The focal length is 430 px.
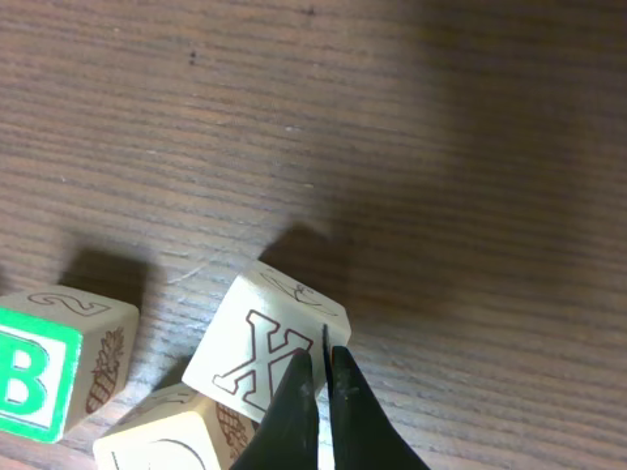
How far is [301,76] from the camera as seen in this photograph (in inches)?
5.01

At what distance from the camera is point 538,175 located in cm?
12.2

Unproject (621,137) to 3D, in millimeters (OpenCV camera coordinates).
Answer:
(88, -28, 120)

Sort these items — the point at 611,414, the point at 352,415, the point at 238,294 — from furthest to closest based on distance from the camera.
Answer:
1. the point at 611,414
2. the point at 238,294
3. the point at 352,415

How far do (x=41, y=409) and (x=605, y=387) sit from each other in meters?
0.152

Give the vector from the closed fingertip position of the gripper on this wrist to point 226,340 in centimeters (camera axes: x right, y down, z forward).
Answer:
(-1.9, -1.0, 0.4)

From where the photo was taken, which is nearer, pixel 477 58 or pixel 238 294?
pixel 238 294

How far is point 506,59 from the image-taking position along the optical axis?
122 mm

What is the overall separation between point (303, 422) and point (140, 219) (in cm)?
9.2

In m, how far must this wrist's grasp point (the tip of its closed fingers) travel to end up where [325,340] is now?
0.011

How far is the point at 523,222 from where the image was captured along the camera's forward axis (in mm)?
123

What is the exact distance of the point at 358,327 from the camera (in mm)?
127

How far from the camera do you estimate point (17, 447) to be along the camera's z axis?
0.448 feet

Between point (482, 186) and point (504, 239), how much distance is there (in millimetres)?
17

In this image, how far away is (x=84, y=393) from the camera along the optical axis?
0.109 meters

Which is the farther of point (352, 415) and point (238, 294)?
point (238, 294)

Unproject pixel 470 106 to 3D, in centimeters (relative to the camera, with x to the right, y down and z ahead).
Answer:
(4.6, -3.8, 12.3)

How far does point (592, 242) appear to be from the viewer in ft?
0.398

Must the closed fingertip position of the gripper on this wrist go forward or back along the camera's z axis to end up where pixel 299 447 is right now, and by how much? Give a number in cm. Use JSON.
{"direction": "back", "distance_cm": 3.8}

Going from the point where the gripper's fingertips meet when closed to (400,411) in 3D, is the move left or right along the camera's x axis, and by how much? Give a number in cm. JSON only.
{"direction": "right", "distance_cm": 2.7}

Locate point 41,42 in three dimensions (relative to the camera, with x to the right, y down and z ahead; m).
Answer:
(-0.087, -0.062, 0.134)

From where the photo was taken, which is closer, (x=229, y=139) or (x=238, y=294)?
(x=238, y=294)

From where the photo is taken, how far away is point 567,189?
0.122 m

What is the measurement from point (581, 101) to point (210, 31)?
0.366ft

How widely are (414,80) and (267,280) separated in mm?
73

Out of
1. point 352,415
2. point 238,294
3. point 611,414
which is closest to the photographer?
point 352,415

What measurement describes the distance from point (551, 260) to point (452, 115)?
0.167ft
